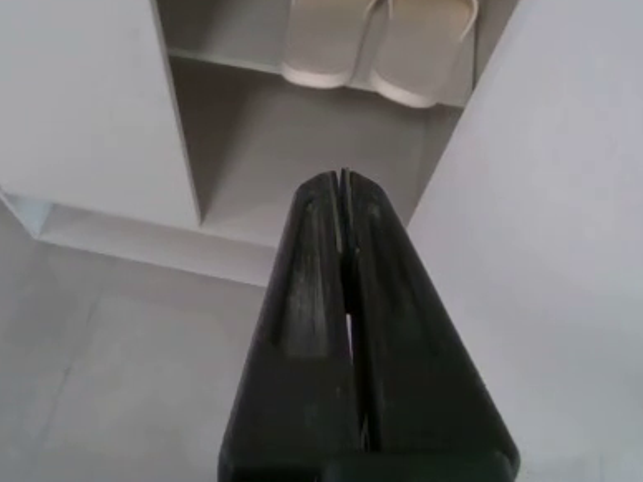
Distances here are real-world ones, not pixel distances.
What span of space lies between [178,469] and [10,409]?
25.6cm

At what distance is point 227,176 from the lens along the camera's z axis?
768mm

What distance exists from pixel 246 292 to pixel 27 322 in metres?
0.335

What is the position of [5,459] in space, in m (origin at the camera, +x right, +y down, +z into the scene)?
(-0.434, 0.301, 0.737)

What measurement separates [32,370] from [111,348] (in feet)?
0.380

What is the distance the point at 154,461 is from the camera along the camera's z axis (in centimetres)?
75.0

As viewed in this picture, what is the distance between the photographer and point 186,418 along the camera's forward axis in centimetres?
77.3

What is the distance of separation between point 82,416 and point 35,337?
143 mm

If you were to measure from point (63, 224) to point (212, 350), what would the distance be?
1.034ft

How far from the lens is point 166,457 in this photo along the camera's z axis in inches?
29.62

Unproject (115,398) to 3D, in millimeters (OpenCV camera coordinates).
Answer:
(-298, 226, 777)

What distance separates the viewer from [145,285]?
84.2cm

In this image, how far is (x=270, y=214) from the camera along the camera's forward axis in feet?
2.437

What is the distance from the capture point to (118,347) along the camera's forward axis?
0.805 meters

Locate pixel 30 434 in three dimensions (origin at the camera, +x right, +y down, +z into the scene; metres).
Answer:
(-0.407, 0.271, 0.750)

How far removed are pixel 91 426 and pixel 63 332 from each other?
149 millimetres

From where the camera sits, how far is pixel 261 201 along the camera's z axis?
75.4cm

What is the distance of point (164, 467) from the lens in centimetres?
74.8
